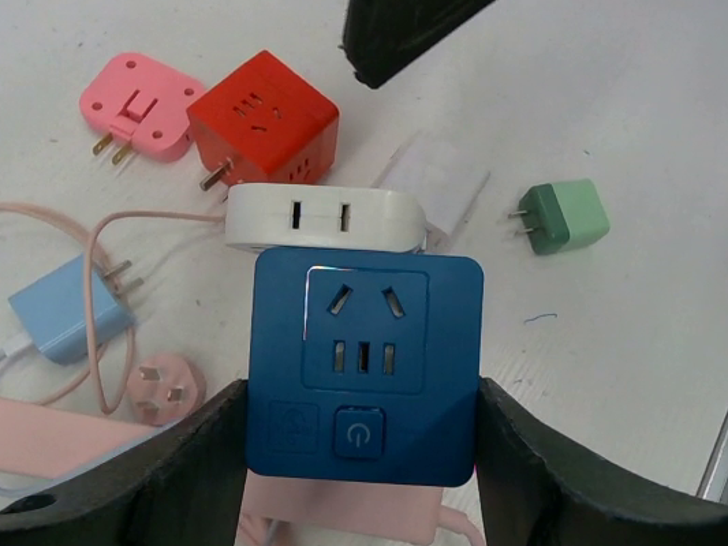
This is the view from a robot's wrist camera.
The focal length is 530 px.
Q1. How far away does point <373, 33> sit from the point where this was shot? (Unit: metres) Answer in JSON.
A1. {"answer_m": 0.13}

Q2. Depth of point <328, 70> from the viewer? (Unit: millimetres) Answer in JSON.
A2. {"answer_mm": 378}

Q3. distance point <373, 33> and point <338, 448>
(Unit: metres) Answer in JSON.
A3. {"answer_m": 0.10}

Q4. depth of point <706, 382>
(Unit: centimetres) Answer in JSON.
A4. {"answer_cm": 33}

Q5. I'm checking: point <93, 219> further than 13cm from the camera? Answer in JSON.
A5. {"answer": true}

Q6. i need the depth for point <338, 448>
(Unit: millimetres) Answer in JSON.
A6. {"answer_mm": 129}

